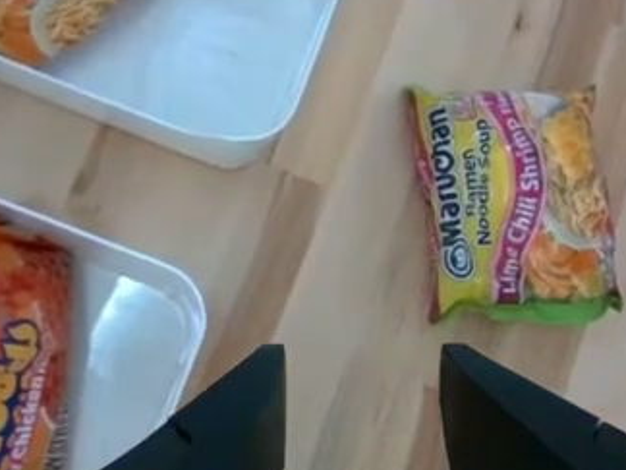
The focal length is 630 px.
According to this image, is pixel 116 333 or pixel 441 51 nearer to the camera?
pixel 116 333

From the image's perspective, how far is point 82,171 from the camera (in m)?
0.34

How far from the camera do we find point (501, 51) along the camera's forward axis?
1.296 ft

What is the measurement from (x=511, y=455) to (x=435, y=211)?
0.27 metres

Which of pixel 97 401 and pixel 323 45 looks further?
pixel 323 45

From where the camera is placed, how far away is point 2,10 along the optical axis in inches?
11.45

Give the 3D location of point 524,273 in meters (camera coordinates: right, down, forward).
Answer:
(0.114, 0.021, 0.339)

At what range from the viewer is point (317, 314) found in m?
0.35

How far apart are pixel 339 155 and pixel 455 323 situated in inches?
4.64

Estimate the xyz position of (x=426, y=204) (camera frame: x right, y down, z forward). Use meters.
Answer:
(0.066, -0.018, 0.368)

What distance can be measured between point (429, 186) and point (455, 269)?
0.05m

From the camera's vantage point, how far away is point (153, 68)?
34.8 centimetres

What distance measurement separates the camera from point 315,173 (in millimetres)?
360

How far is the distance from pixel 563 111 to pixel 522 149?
0.04 meters

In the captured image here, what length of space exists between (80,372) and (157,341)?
4.1 cm

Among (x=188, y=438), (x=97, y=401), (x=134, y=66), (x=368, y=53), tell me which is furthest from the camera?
(x=368, y=53)

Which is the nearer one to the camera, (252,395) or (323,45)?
(252,395)

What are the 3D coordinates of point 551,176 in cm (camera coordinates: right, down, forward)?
(12.9, -3.1, 34.1)

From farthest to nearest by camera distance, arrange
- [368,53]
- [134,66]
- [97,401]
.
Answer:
[368,53] > [134,66] > [97,401]

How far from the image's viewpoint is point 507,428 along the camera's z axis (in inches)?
3.01

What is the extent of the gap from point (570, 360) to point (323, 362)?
0.15 meters

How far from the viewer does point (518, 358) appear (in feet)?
1.20

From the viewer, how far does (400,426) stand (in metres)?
0.34
